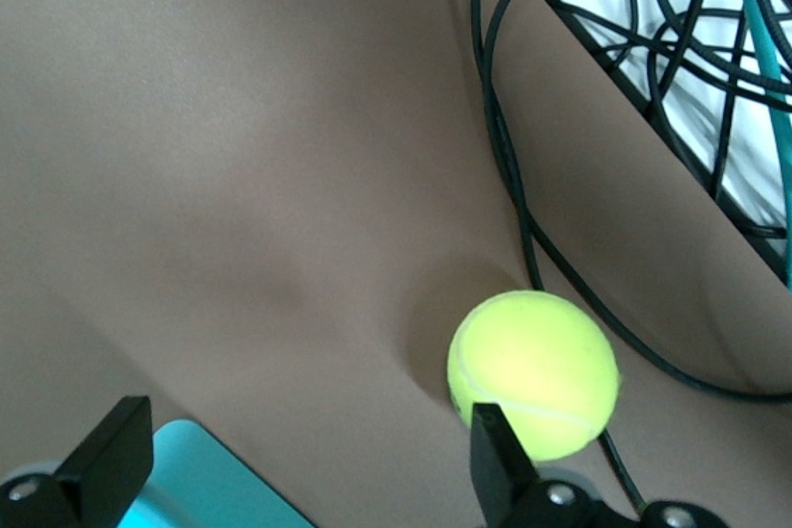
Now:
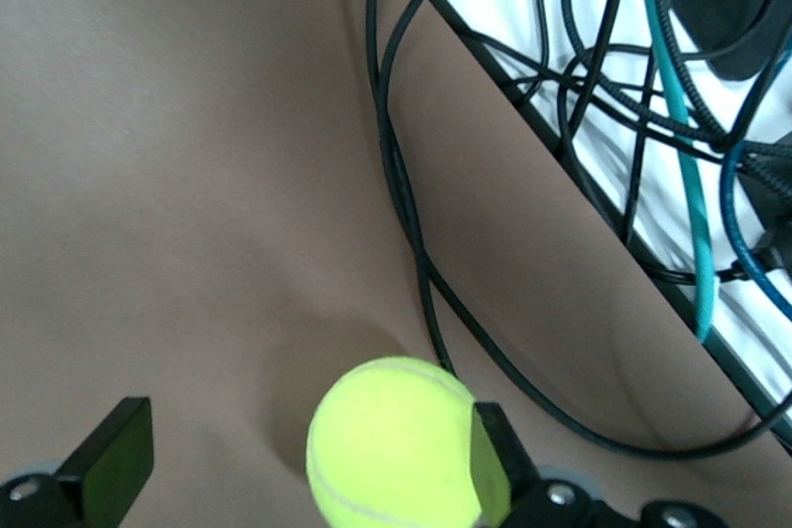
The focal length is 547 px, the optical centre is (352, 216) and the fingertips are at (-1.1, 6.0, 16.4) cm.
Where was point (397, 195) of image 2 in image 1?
[500, 155]
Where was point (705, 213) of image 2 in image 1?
out of view
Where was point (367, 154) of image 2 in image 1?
[472, 119]
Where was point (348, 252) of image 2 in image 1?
[456, 208]
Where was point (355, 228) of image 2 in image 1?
[462, 187]
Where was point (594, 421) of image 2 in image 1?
[686, 364]
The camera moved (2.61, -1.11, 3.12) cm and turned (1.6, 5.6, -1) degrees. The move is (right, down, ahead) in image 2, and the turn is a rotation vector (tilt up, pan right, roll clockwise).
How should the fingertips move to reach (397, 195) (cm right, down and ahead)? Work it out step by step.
In image 1: (500, 155)
Lens distortion: small
With the camera's turn undone = (500, 155) rotated by (-1.6, -5.6, 1) degrees = (444, 174)
Parallax in x = 444 − 397 = 47 px
Pixels from centre = 444 − 352 = 92 px
Depth = (focal length × move right − pixels from centre × move ahead) / parallax = (547 × 2.61 − 92 × 3.12) / 47 = (1427.67 − 287.04) / 47 = 1140.63 / 47 = 24.3 cm
Right of the camera = (x − centre x) × depth / focal length = (397 − 352) × 24.3 / 547 = 2.0 cm
Down from the camera = (y − centre y) × depth / focal length = (195 − 216) × 24.3 / 547 = -0.9 cm
From the fingertips = (right, down, depth) − fingertips = (2.0, -0.9, 24.3) − (-1.1, 6.0, 16.4) = (3.1, -6.9, 7.9) cm
If I closed now, would that point be between the fingertips? no
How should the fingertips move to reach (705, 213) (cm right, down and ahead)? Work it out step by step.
In image 1: out of view, so can't triangulate
Depth ≈ 25.2 cm
Right of the camera ≈ 16.5 cm
Down from the camera ≈ -0.1 cm
From the fingertips = (right, down, depth) − fingertips = (16.5, -0.1, 25.2) − (-1.1, 6.0, 16.4) = (17.6, -6.1, 8.8) cm
If I closed now, would that point be between the fingertips? no
